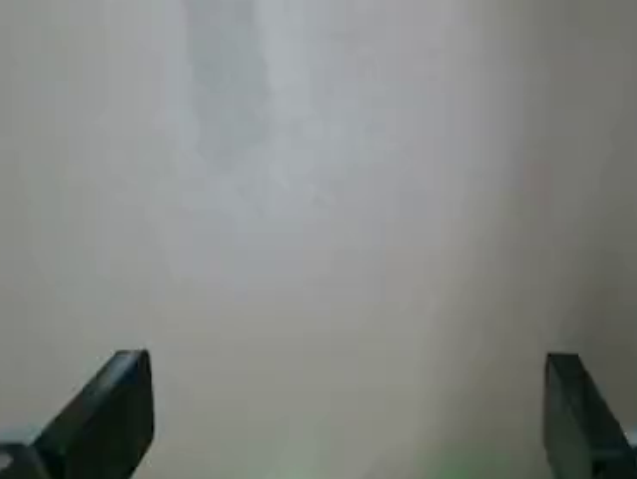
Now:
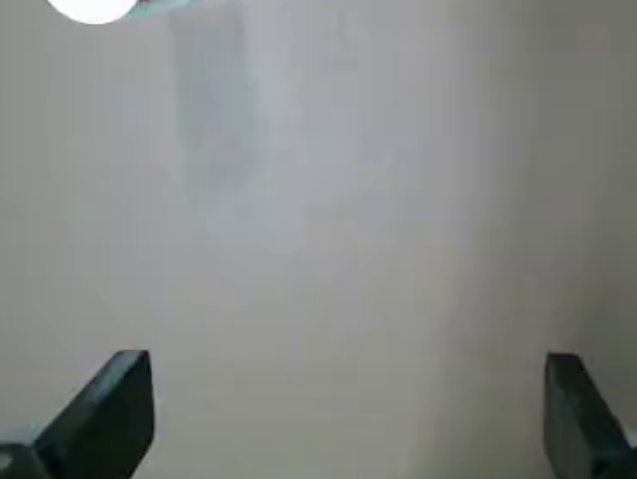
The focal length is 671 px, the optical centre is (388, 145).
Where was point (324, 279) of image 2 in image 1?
[331, 249]
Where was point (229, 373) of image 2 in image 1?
[238, 340]
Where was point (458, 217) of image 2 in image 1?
[462, 189]
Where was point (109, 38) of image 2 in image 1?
[122, 12]
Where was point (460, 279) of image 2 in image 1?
[463, 250]
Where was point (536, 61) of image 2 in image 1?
[538, 35]
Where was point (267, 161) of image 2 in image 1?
[276, 132]
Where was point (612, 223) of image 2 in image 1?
[611, 195]
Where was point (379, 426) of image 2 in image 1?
[383, 393]
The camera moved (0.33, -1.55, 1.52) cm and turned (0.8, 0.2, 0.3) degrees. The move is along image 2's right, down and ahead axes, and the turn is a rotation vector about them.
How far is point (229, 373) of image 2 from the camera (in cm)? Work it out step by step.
In image 1: (238, 340)
Lens distortion: small
With the camera's turn undone = (238, 340) rotated by (-0.8, -0.2, -0.3) degrees = (236, 351)
Disparity in y = 351 − 373 = -22 px
Pixels from centre = 351 − 145 = 206 px
Depth = (focal length × move down − pixels from centre × move ahead) / disparity = (671 × (-1.55) − 206 × 1.52) / (-22) = (-1040.05 − 313.12) / (-22) = -1353.17 / (-22) = 61.5 cm
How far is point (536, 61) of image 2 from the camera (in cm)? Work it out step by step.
In image 1: (538, 35)
Lens distortion: small
With the camera's turn undone = (538, 35) rotated by (-0.8, -0.2, -0.3) degrees = (535, 44)
Disparity in y = 44 − 61 = -17 px
Pixels from centre = 44 − 145 = -101 px
Depth = (focal length × move down − pixels from centre × move ahead) / disparity = (671 × (-1.55) − (-101) × 1.52) / (-17) = (-1040.05 − (-153.52)) / (-17) = -886.53 / (-17) = 52.1 cm
